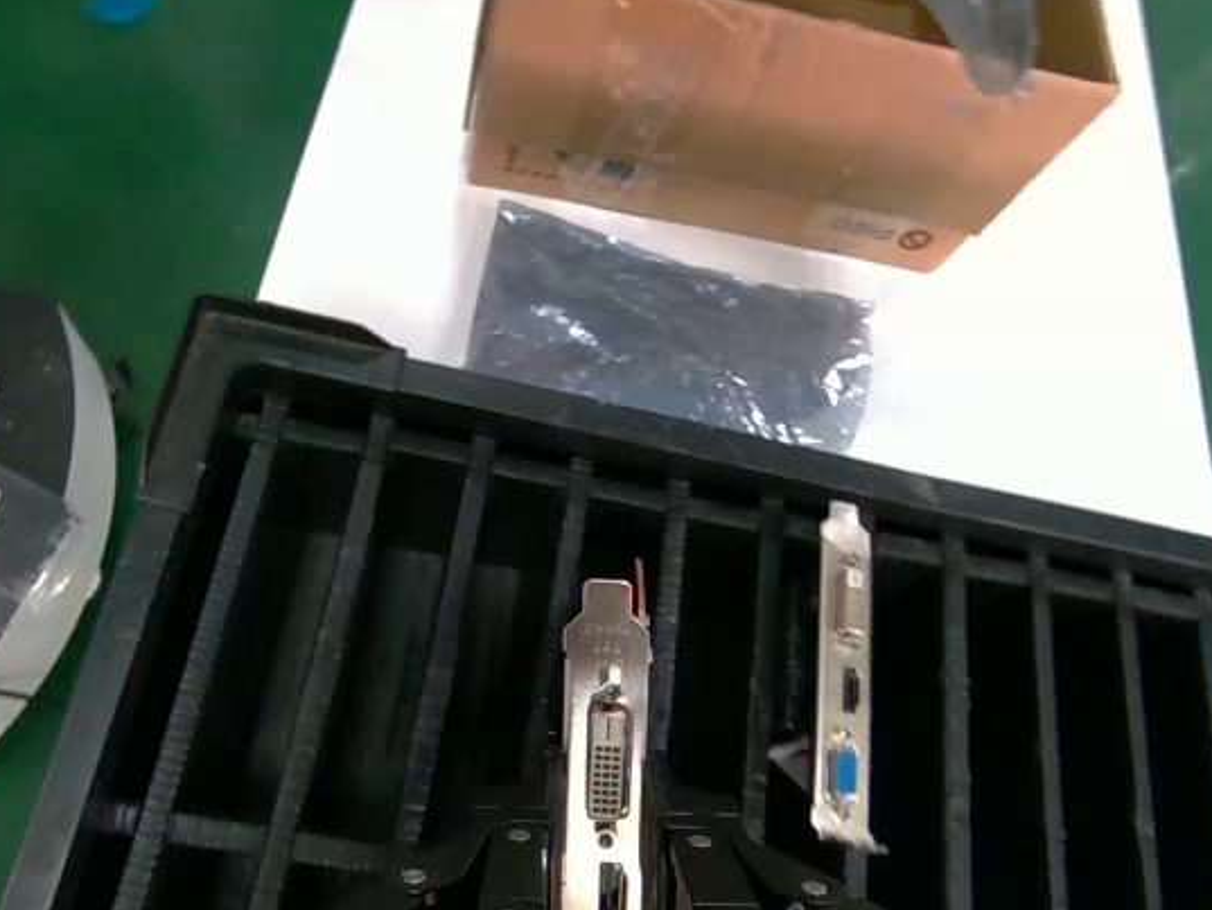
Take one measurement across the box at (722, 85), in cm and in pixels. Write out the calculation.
Actual size ≈ 31.3 cm
Opposite edges: (475, 85), (1116, 85)
Apparent size = 1116 − 475 = 641 px
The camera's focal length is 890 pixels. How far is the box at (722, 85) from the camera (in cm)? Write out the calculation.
Distance = focal length × actual size / apparent size = 890 × 31.3 / 641 = 43.5 cm
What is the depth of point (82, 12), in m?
1.323
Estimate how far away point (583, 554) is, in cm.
37.6
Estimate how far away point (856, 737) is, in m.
0.303
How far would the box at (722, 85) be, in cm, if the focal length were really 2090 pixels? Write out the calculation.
Distance = focal length × actual size / apparent size = 2090 × 31.3 / 641 = 102.1 cm
